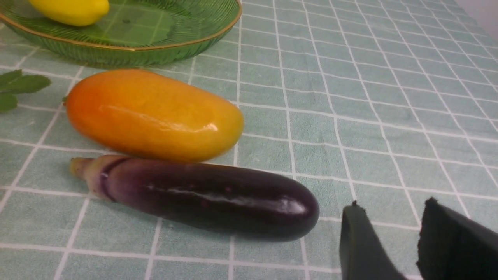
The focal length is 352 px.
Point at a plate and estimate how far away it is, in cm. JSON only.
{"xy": [163, 49], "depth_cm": 30.6}
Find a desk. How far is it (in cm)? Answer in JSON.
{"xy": [369, 97], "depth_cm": 38.0}
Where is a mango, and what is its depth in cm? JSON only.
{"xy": [155, 115], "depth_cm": 22.8}
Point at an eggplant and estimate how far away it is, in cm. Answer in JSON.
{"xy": [203, 202], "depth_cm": 19.9}
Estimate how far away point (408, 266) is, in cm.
23.7
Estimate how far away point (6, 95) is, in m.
0.274
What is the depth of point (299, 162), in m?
0.290
